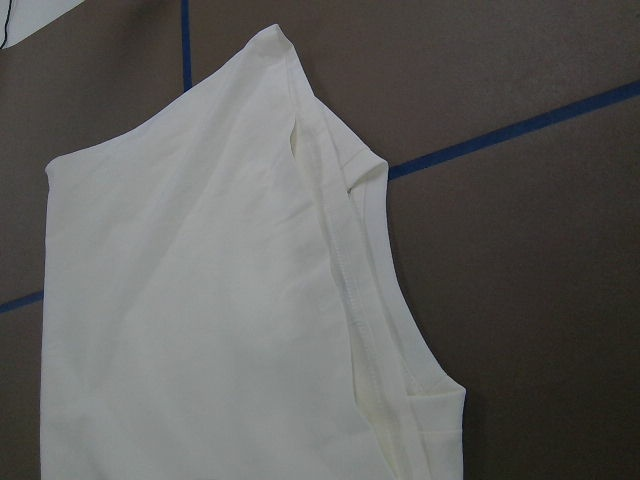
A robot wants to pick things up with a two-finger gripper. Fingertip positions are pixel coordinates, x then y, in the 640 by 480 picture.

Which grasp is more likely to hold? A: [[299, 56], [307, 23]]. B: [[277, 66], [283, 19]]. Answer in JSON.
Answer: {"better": "B", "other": "misses"}

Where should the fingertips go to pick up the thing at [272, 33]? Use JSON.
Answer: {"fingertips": [[262, 28], [275, 63]]}

